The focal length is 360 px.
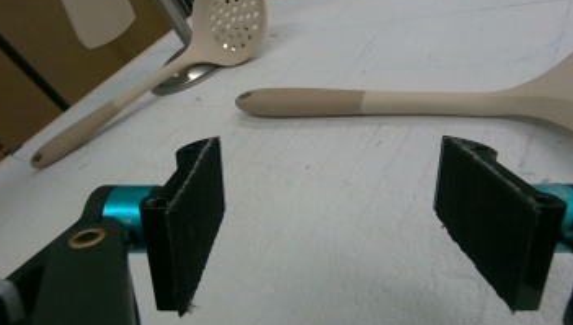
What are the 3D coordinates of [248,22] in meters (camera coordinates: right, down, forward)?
(-0.040, -0.150, 0.373)

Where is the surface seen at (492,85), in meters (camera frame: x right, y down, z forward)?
(0.117, -0.044, 0.196)

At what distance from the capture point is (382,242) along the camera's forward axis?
15.8 centimetres

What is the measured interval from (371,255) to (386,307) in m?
0.02

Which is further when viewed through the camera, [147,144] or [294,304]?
[147,144]

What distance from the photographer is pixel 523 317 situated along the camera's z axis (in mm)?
116

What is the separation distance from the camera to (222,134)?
0.945 ft

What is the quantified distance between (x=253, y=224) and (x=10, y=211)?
0.31 meters

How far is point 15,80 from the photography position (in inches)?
63.43

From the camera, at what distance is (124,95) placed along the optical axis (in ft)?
1.31

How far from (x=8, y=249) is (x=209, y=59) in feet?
0.85

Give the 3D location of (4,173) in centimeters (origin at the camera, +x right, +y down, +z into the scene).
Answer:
(-36.3, 1.4, 46.2)

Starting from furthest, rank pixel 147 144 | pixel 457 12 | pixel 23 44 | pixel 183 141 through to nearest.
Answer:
pixel 23 44, pixel 147 144, pixel 183 141, pixel 457 12

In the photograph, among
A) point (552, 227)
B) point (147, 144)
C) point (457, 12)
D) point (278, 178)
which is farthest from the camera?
point (147, 144)

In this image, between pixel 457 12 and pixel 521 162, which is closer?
pixel 521 162

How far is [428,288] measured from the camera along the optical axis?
0.445 feet

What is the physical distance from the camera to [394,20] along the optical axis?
0.30 metres

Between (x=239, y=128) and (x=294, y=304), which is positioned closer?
(x=294, y=304)

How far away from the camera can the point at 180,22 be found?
0.42 meters

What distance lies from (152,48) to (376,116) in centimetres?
52.5

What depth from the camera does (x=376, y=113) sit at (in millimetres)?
216

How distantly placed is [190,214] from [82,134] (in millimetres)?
384

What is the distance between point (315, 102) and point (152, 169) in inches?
5.99
